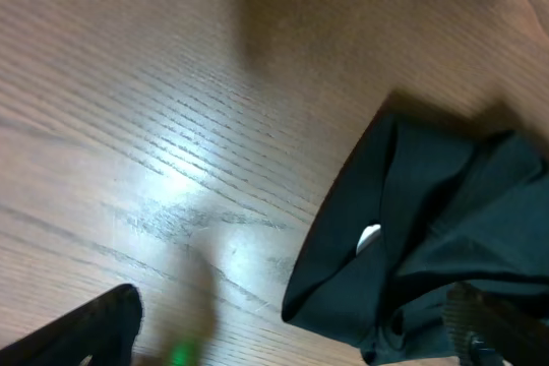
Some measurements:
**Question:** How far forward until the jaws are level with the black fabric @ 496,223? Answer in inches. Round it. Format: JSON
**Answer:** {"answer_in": 5}

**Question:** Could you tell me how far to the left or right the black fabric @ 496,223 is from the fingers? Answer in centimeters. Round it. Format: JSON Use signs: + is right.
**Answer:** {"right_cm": 14}

